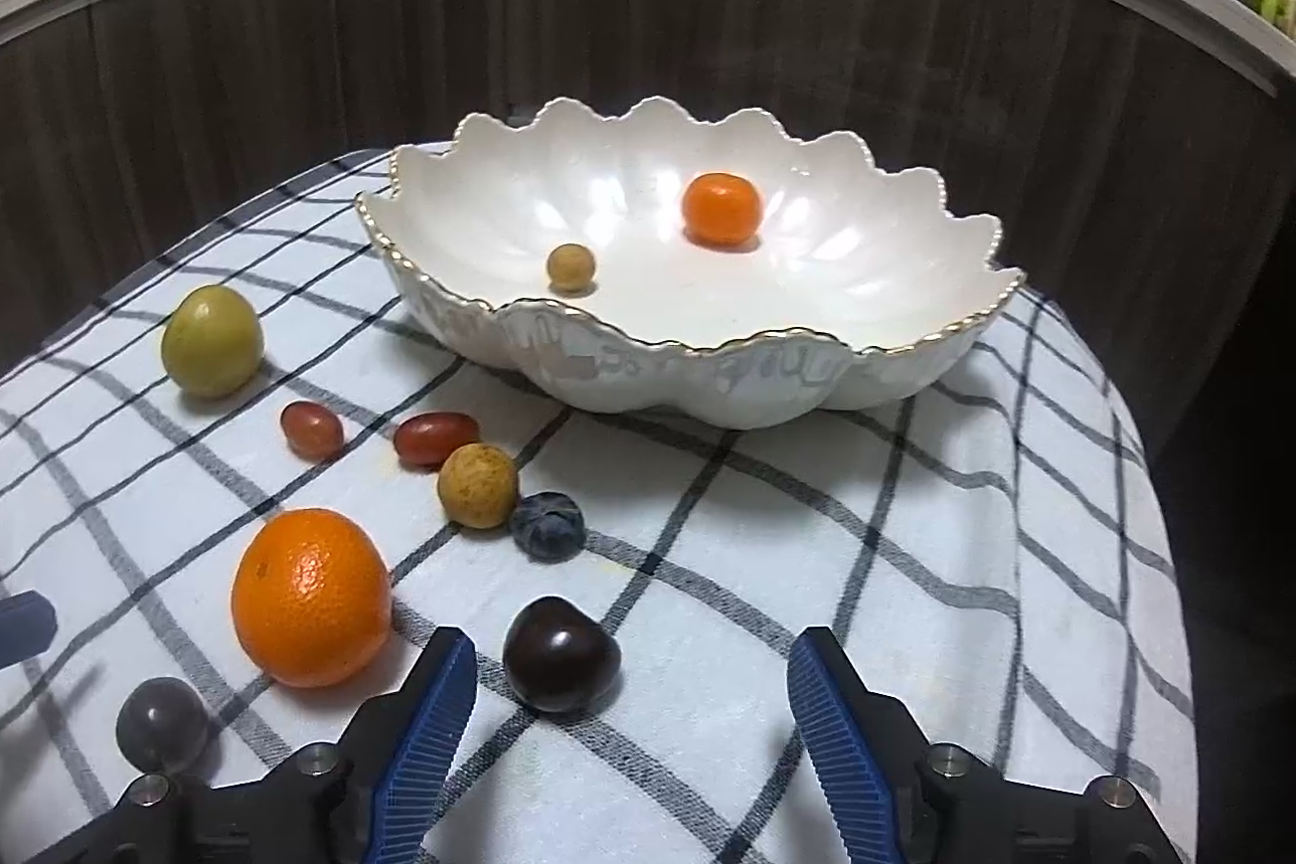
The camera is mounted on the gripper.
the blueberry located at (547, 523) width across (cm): 2.1
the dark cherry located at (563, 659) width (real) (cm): 2.7
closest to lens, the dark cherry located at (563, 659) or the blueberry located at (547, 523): dark cherry
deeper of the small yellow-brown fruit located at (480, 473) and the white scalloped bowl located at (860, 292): white scalloped bowl
